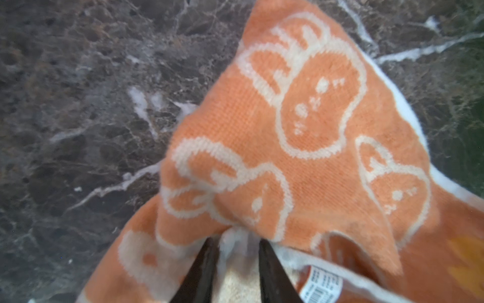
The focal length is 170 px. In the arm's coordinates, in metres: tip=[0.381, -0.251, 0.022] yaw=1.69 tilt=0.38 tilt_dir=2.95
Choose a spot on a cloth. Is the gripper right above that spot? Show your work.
Cloth: at (296, 162)
Where the gripper would land: (234, 249)
Gap right in the image ≈ 0.024 m
Gap up in the image ≈ 0.048 m
Image right, in the arm's axes = (cos(yaw), sin(yaw)) = (cos(1.69), sin(1.69)) = (-0.119, 0.993)
Image up, in the arm's axes = (-sin(yaw), cos(yaw)) = (-0.993, -0.119)
Move = gap right × image right + gap up × image up = 0.024 × (-0.119, 0.993) + 0.048 × (-0.993, -0.119) = (-0.051, 0.018) m
New position = tip + move = (0.381, -0.251) + (-0.051, 0.018) = (0.330, -0.233) m
Length of the move = √((-0.051)² + 0.018²) = 0.054 m
Lined up (within 0.02 m)? 0.054 ≥ 0.02, so no
